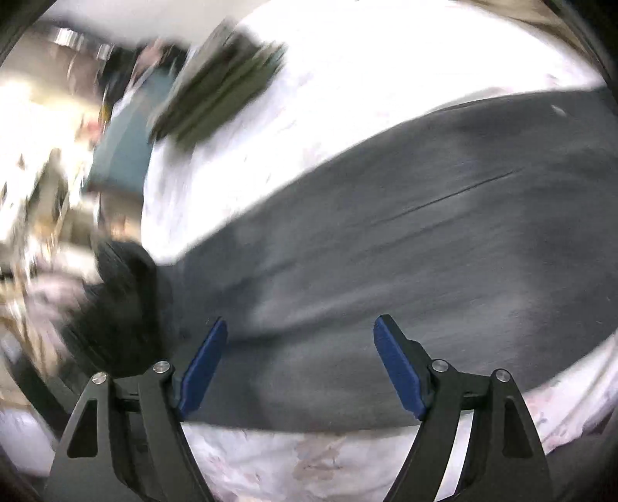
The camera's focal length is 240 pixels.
> The point at (169, 171) is how far from the camera? Give it in centimetres.
47.7 cm
> Determine whether the point at (360, 375) or the point at (326, 172) is closer to the camera.
the point at (360, 375)
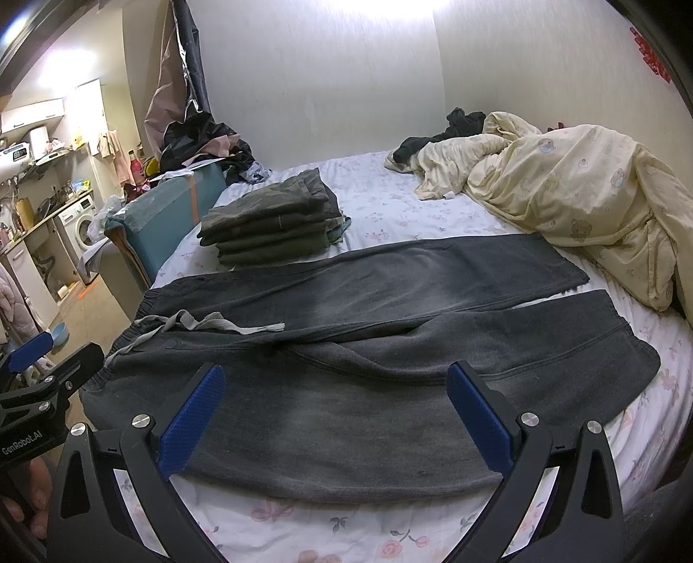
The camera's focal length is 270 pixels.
> The point at (403, 346) is how far from the camera? Give it in centimetres.
32.6 cm
> Determine whether the point at (266, 181) or the point at (476, 153) is closer to the camera.
the point at (476, 153)
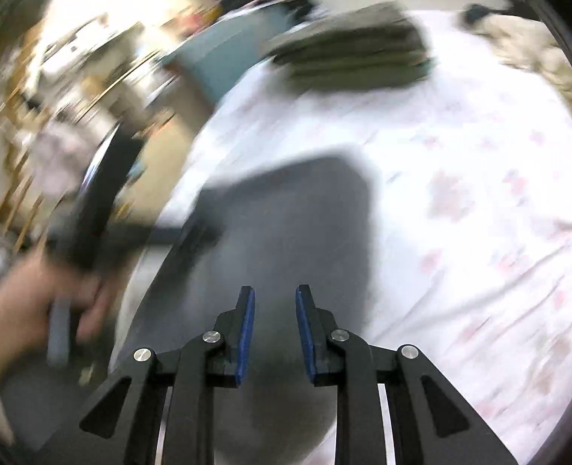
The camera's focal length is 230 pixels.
> The point at (400, 77) is how far from the camera? Give it in centimetres.
30.1 cm
> Determine whether the point at (214, 113) or the point at (331, 404) is closer to the camera.
the point at (331, 404)
